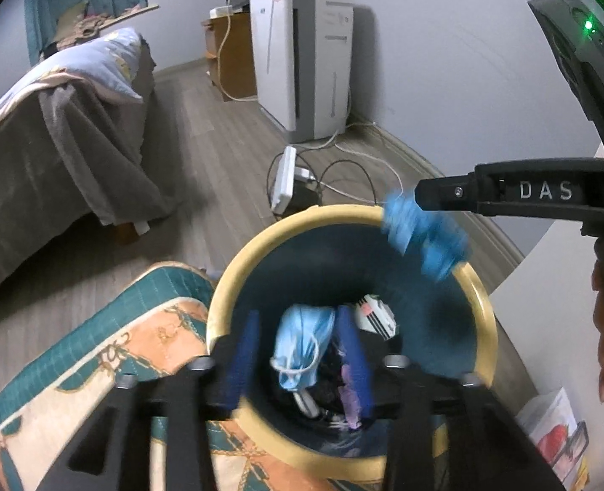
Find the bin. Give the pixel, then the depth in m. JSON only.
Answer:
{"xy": [232, 275], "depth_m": 0.222}

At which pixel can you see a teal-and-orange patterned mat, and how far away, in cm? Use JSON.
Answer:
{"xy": [102, 376], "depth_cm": 17.5}

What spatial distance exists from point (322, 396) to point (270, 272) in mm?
173

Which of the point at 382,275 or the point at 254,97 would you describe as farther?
the point at 254,97

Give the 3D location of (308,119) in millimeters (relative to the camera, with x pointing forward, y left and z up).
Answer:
(820, -24, 434)

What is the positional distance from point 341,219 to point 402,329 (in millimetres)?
191

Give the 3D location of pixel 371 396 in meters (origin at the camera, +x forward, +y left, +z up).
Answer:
(0.065, -0.020, -0.044)

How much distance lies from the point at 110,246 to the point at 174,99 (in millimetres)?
1252

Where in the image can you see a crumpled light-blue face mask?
(300,346)

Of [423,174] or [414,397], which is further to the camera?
[423,174]

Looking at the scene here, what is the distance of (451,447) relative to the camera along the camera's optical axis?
0.164 feet

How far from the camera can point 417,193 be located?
5.65 inches

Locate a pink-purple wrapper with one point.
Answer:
(352,397)

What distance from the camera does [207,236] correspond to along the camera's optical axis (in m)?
0.602

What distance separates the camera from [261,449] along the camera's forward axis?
0.490 feet

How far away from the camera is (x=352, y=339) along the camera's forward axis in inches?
3.74

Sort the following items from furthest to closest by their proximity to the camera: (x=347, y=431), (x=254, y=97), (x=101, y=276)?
(x=254, y=97)
(x=101, y=276)
(x=347, y=431)

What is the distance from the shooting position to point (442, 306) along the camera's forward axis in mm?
255

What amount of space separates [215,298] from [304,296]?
0.486ft

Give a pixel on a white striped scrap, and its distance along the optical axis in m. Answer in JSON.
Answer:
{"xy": [378, 313], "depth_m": 0.339}

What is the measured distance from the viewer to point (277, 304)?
0.953 ft

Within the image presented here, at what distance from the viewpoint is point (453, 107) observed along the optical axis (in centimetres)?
51.0
